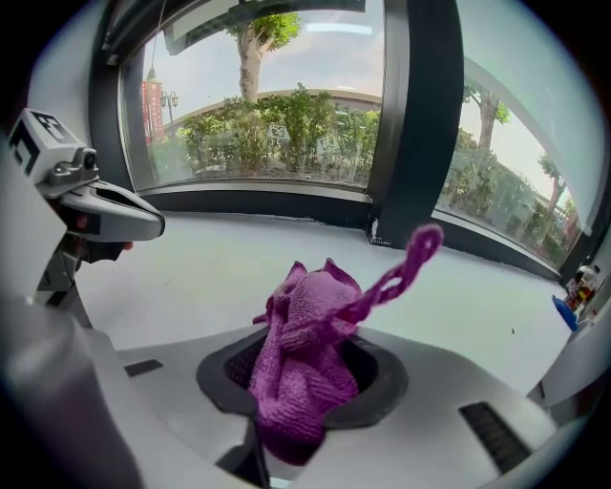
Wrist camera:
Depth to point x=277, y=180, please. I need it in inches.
11.8 inches

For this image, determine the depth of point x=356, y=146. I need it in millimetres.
244 millimetres

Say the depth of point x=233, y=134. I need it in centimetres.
26.4 centimetres

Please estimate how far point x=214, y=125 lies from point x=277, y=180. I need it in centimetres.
22.1 centimetres

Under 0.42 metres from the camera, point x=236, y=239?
yes

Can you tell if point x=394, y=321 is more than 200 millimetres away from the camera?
no

